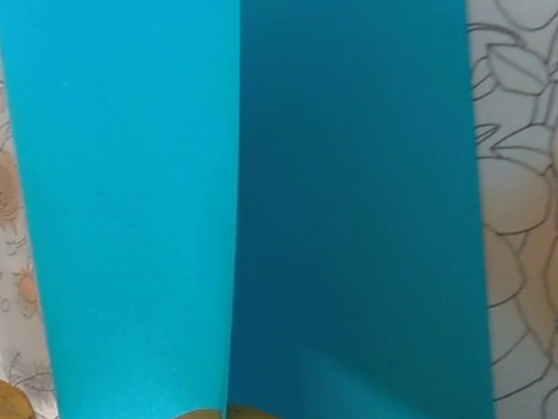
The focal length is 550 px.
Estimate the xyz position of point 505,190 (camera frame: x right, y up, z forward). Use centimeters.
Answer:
(3.2, 0.3, 8.3)

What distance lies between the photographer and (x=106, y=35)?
12.9 centimetres

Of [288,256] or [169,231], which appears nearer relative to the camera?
[288,256]

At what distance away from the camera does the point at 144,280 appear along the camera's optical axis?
13.8 cm

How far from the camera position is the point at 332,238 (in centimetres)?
10.0

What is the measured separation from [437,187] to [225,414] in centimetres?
4.8

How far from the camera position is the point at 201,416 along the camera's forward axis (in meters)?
0.084

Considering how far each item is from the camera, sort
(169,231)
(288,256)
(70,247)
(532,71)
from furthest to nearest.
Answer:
(70,247) > (169,231) > (288,256) > (532,71)

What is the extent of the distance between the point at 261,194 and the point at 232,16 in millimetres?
34

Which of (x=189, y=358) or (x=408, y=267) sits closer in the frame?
(x=408, y=267)

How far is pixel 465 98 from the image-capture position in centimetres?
8.3

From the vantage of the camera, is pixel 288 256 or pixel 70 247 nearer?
pixel 288 256

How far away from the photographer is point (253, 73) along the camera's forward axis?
104 mm

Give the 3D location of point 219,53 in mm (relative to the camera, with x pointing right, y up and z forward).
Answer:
(-12, 30, 108)

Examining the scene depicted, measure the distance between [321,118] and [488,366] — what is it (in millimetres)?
49

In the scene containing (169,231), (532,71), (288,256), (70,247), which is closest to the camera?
(532,71)

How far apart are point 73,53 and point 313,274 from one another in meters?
0.087

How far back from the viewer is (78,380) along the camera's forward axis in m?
0.173

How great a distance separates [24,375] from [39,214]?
3.00 inches

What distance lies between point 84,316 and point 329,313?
92 mm

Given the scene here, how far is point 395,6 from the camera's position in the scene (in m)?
0.087

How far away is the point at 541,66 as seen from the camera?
0.078 m

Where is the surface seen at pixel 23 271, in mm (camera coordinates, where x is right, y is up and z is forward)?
(-91, -22, 186)
